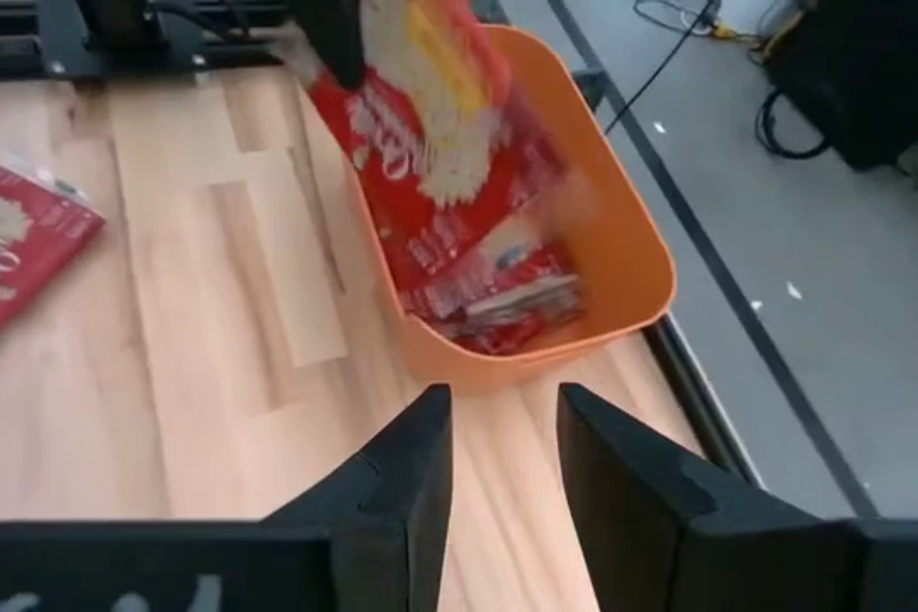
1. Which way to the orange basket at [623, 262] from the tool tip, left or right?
Right
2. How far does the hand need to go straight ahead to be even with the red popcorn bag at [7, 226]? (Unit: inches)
11.0 inches
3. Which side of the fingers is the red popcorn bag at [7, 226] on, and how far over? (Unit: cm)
32.5 centimetres left
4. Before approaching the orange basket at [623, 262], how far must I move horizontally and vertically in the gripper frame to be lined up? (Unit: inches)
4.4 inches right; 2.2 inches down
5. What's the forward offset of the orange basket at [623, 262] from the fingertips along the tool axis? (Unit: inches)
11.8 inches
